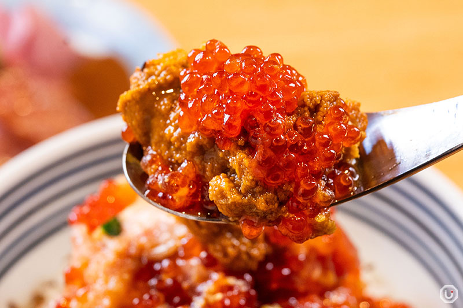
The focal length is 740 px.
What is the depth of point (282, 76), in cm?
17.9
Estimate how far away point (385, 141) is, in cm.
19.6
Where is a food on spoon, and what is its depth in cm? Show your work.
Location: (243, 138)
Edge pixels: (123, 93), (354, 184)
Size in the image = sqrt((354 - 123)^2 + (184 - 93)^2) = 248 px
Actual size: about 6.0 cm
Distance from the camera = focal length * actual size / size in the image = 740 * 6.0 / 248 = 17.9 cm
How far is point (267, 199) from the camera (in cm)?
17.5
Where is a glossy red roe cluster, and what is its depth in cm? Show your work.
Location: (269, 128)
Edge pixels: (194, 50), (335, 197)
Size in the image = sqrt((335 - 194)^2 + (197 - 50)^2) = 204 px
Actual size: about 4.8 cm
Distance from the camera = focal length * actual size / size in the image = 740 * 4.8 / 204 = 17.4 cm
